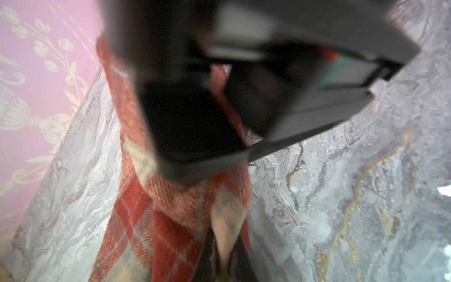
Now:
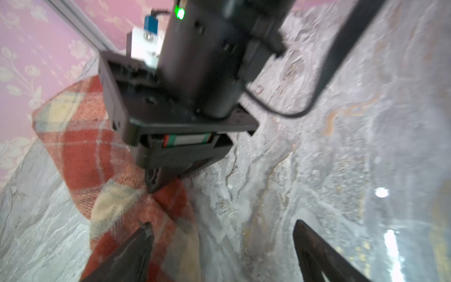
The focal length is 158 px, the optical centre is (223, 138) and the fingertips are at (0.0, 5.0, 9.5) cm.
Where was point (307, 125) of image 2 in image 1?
[434, 104]
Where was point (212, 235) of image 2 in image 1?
[269, 252]
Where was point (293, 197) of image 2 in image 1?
[408, 220]
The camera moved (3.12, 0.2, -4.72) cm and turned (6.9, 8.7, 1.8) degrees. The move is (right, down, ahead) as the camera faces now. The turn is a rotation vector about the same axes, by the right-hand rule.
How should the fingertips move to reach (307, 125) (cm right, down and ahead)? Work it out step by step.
Same point in image 1: (434, 104)
Lens distortion: small
With the camera's turn undone = (434, 104) rotated by (-6.9, -8.7, -1.8) degrees = (375, 122)
Disparity in x = 375 - 307 = 68 px
Pixels from centre = 375 - 223 = 152 px
Depth = (focal length * move right - pixels from centre * move ahead) / disparity = (158 * 3.12 - 152 * (-4.72)) / 68 = (492.96 - (-717.44)) / 68 = 1210.4 / 68 = 17.8 cm
Right of the camera ~ 9.4 cm
Down from the camera ~ -1.3 cm
Offset = (right, down, depth) - fingertips = (9.4, -1.3, 17.8) - (0.0, 5.0, 9.5) = (9.4, -6.3, 8.3) cm
If I closed now, would that point be between the fingertips? no
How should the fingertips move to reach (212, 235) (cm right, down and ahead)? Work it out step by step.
Same point in image 1: (269, 252)
Lens distortion: small
With the camera's turn undone = (269, 252) rotated by (-6.9, -8.7, -1.8) degrees = (251, 278)
Disparity in y = 278 - 235 = 43 px
Pixels from centre = 278 - 138 = 140 px
Depth = (focal length * move down - pixels from centre * move ahead) / disparity = (158 * 0.2 - 140 * (-4.72)) / 43 = (31.6 - (-660.8)) / 43 = 692.4 / 43 = 16.1 cm
Right of the camera ~ -1.1 cm
Down from the camera ~ 9.2 cm
Offset = (right, down, depth) - fingertips = (-1.1, 9.2, 16.1) - (0.0, 5.0, 9.5) = (-1.1, 4.2, 6.6) cm
If I closed now, would that point be between the fingertips? no
